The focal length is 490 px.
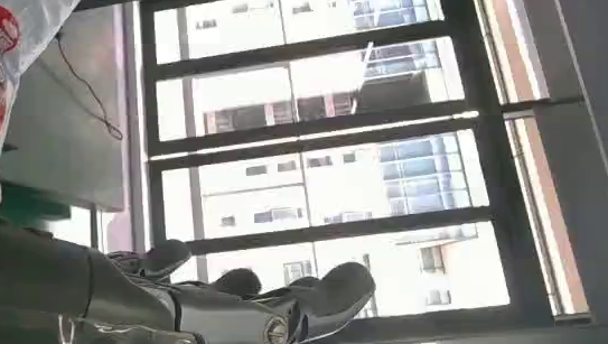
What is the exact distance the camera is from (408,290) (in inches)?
106.77

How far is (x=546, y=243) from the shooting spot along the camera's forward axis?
268.6 centimetres

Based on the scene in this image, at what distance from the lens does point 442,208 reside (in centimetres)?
277.2

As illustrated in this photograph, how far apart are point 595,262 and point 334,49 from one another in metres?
1.76

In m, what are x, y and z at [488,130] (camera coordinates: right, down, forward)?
(0.997, -0.230, 2.774)

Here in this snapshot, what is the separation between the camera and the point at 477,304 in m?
2.67

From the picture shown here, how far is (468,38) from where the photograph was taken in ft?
9.33

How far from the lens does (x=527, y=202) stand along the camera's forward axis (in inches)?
106.77

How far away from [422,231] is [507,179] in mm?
520

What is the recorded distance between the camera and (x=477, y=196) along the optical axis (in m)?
2.75

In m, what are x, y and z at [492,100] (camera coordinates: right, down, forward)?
(1.022, -0.398, 2.784)

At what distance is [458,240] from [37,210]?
2464 millimetres

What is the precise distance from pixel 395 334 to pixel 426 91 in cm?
135.3

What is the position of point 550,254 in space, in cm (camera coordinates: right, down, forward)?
(126.0, 42.6, 267.6)

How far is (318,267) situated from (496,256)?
93.8 cm

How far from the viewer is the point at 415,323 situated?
264.2cm

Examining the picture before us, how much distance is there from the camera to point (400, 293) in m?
2.71

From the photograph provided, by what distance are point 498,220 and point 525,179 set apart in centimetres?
26.7
